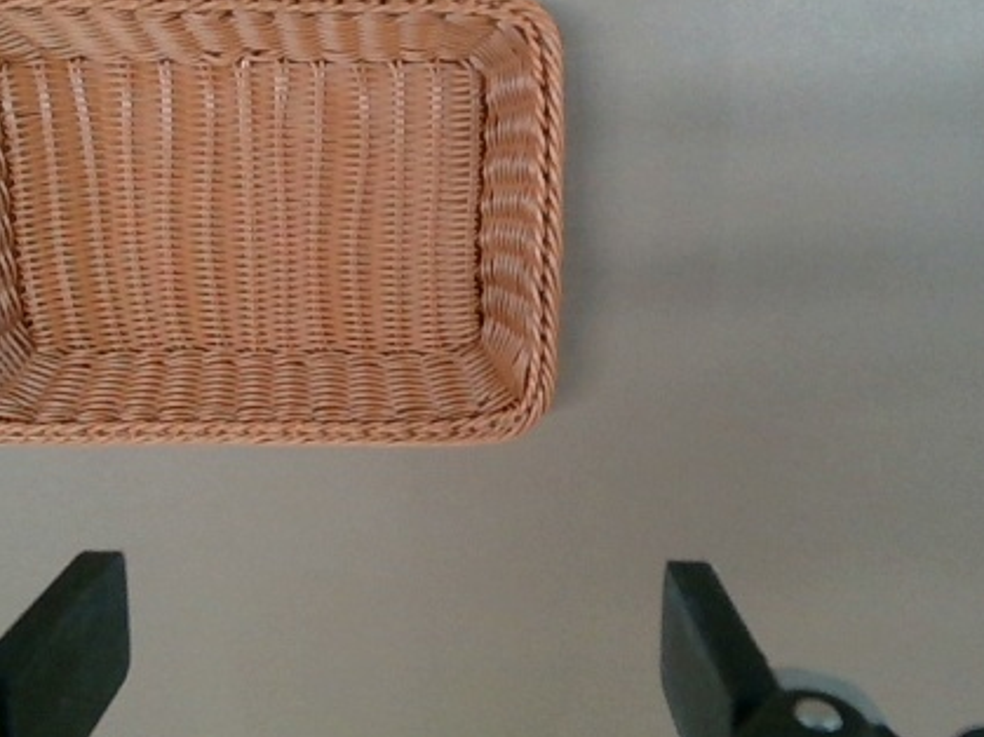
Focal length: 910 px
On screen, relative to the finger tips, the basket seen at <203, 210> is higher.
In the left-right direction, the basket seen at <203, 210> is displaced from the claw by 14cm left.
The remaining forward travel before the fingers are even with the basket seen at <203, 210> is 38cm.
